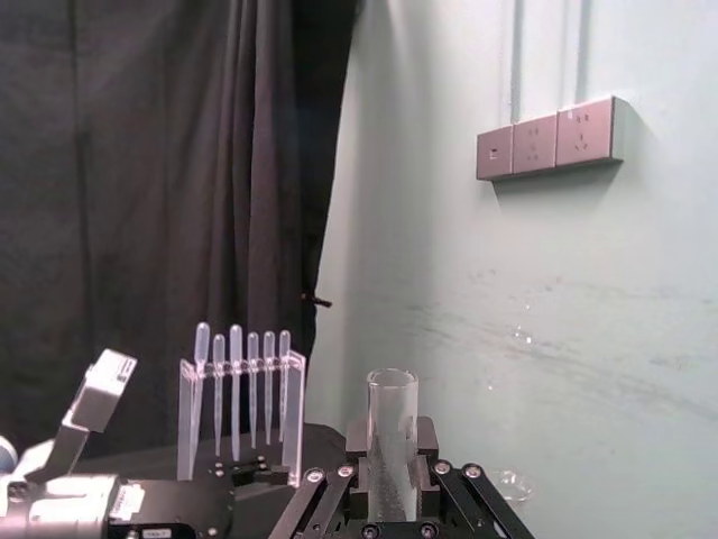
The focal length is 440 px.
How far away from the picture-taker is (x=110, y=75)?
41.41 inches

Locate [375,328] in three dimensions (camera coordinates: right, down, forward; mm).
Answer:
(39, 155, 1247)

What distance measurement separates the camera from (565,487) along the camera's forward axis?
696 mm

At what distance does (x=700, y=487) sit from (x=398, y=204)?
82.3cm

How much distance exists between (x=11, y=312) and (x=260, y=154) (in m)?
0.708

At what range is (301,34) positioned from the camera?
1.171 meters

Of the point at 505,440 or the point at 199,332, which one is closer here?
the point at 199,332

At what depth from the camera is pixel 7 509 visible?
32.5cm

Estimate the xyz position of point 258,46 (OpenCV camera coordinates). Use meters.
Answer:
(-0.219, -0.482, 0.933)

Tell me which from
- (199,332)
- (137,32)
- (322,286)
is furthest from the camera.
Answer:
(322,286)

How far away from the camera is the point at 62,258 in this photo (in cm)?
105.2

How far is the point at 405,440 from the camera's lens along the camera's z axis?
0.147 metres

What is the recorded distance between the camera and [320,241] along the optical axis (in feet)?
4.123

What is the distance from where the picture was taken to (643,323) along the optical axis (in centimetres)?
60.0

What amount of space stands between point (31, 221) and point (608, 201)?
3.940 ft

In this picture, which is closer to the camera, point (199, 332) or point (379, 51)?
point (199, 332)

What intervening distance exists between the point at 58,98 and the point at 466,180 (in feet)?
3.141

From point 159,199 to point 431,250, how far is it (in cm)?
69.4

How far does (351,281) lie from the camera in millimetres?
1371

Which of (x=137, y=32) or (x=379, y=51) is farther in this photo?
(x=379, y=51)

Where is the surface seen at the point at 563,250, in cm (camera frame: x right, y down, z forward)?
(33.1, -3.7, 72.0)

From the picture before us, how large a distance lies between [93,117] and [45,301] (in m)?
0.457

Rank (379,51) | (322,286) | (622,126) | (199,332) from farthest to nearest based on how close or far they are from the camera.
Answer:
(322,286) > (379,51) > (622,126) > (199,332)
